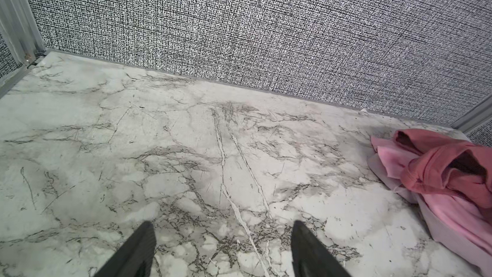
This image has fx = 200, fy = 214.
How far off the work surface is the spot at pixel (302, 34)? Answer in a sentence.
The spot at pixel (302, 34) is 12.4 centimeters above the work surface.

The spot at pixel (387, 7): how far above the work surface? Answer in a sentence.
Relative to the work surface, the height of the spot at pixel (387, 7) is 21.3 centimeters.

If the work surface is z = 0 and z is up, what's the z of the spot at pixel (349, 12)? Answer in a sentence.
Measured up from the work surface, the spot at pixel (349, 12) is at 18.7 centimeters.

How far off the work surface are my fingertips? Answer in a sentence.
To bring its tips level with the work surface, the hand must descend 16.8 centimeters.

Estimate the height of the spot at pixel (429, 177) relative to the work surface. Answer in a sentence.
Measured up from the work surface, the spot at pixel (429, 177) is at 7.0 centimeters.

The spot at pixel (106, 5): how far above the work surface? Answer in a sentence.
Relative to the work surface, the height of the spot at pixel (106, 5) is 8.7 centimeters.

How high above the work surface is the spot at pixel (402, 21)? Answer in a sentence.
Measured up from the work surface, the spot at pixel (402, 21) is at 20.0 centimeters.

